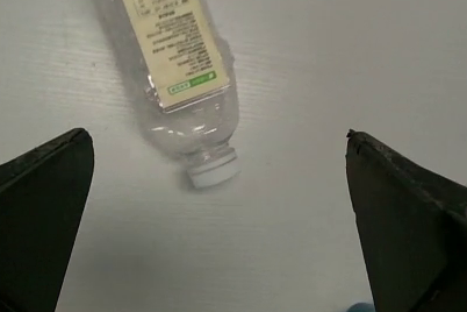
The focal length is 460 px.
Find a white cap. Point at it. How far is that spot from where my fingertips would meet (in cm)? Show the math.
Where the fingertips would meet: at (217, 140), depth: about 14.9 cm
White cap: at (213, 172), depth: about 34.3 cm
Ahead = object depth - fingertip depth = 34.3 - 14.9 = 19.4 cm
Right of the fingertips: about -1.0 cm
Down from the fingertips: about 4.6 cm
Straight-line distance = sqrt(ahead^2 + right^2 + down^2) = sqrt(19.4^2 + (-1.0)^2 + 4.6^2) = 20.0 cm
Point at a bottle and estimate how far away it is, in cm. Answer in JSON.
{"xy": [174, 61], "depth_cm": 31.6}
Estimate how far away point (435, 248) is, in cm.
8.2
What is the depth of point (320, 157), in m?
0.416
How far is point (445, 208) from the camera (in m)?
0.082
